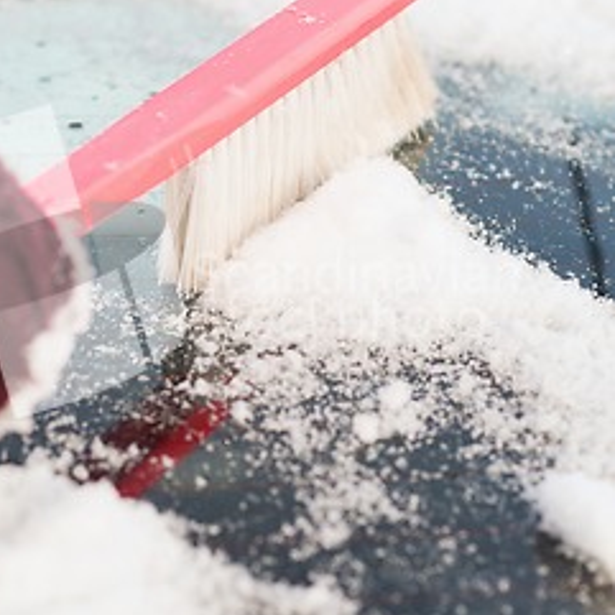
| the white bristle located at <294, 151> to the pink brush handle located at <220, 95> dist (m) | 0.065 |
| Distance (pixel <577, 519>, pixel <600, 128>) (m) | 0.309 |
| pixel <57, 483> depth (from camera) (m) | 0.850 |
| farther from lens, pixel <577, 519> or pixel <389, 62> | pixel <389, 62> |
